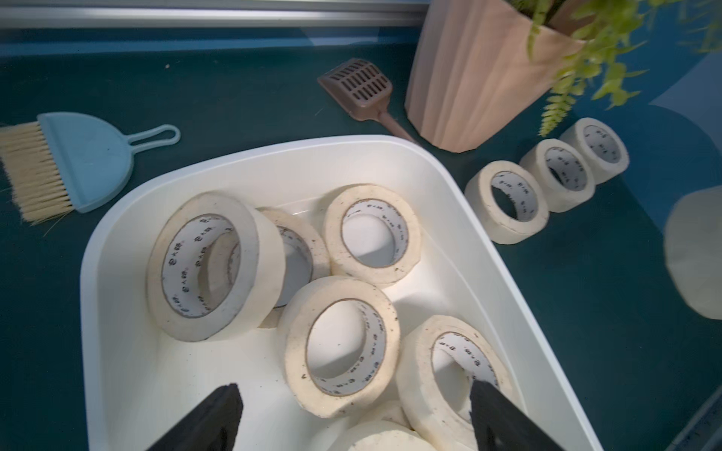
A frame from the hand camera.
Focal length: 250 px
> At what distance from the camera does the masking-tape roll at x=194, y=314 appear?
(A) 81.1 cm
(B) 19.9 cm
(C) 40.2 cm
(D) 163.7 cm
B
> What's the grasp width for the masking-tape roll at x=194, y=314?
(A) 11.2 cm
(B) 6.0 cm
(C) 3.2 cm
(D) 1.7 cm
A
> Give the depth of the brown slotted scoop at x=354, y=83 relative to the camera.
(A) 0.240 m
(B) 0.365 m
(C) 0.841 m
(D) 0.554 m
B
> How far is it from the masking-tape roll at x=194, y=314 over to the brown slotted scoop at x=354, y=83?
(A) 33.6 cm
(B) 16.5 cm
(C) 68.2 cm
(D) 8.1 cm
A
